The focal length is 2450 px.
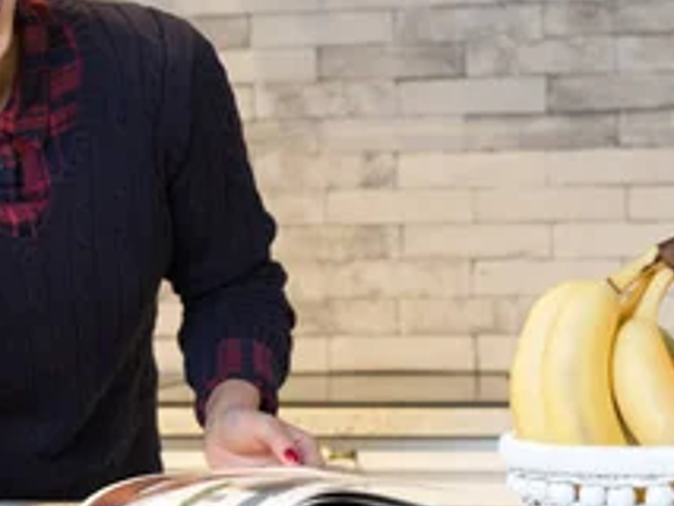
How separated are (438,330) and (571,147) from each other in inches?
13.8

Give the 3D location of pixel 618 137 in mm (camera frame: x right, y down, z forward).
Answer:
(427, -176, 3746)

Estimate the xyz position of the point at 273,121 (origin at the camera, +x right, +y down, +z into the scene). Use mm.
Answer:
(-100, -207, 3871)

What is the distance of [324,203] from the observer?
3.86m

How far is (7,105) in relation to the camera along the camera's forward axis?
222 cm

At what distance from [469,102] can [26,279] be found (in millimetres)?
1685

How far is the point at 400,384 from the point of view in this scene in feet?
12.1

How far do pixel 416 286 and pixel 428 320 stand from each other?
57mm

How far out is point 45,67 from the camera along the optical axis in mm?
2243

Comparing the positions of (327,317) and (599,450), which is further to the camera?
(327,317)

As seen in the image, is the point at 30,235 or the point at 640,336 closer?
the point at 640,336

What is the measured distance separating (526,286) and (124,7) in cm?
152

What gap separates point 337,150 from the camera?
386 cm

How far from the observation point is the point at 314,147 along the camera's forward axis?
386cm

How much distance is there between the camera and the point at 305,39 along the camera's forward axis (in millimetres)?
3859

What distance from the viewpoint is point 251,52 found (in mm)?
3873

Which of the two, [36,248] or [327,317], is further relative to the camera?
[327,317]

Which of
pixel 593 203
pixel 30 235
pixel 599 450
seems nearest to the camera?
pixel 599 450

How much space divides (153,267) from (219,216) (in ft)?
0.30

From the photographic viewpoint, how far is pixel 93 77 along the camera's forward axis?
2.26m

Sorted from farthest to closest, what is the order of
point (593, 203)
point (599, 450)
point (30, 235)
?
point (593, 203) → point (30, 235) → point (599, 450)

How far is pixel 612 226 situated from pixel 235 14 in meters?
0.68

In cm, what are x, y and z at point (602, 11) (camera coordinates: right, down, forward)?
(40, -37, 374)
